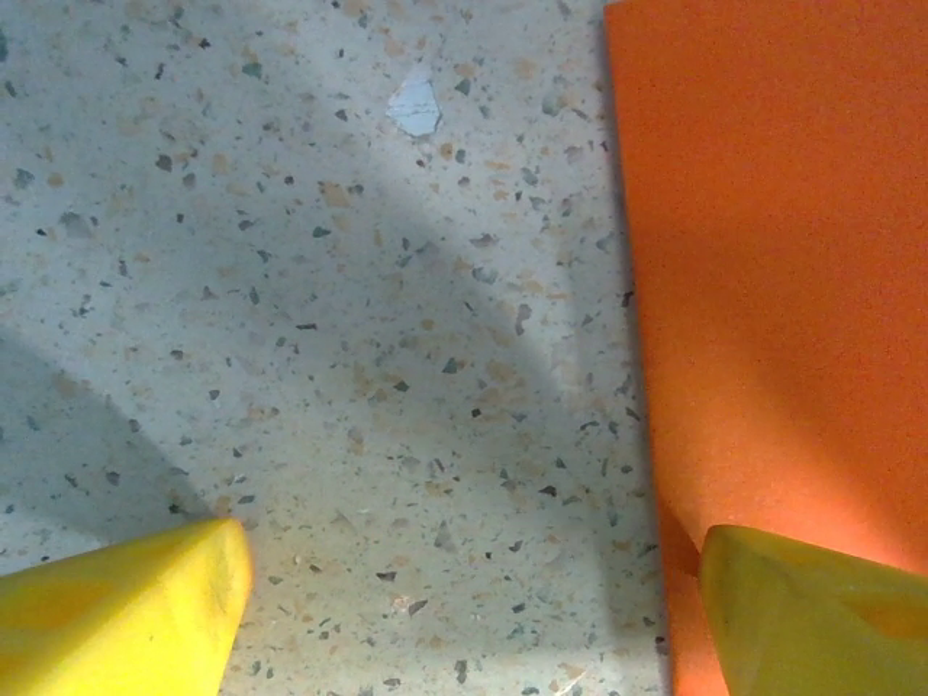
end-effector offset to the orange paper seen at x=772, y=115 = 4.8 cm right, 6.5 cm up, 3.0 cm forward.
